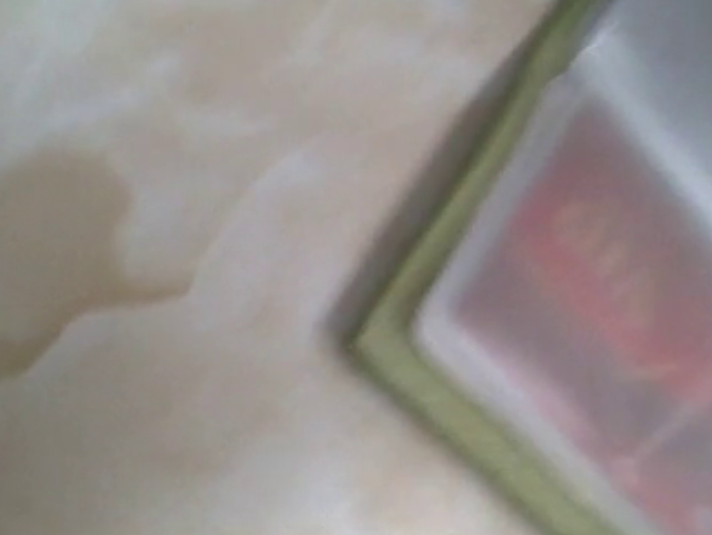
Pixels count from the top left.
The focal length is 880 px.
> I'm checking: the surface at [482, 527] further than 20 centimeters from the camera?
no
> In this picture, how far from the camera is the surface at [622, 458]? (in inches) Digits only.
6.4
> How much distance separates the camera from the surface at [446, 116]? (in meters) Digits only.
0.165
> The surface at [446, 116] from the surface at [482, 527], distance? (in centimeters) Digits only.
7.6
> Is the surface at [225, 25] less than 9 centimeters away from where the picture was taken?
no
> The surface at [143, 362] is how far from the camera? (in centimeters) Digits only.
13.0
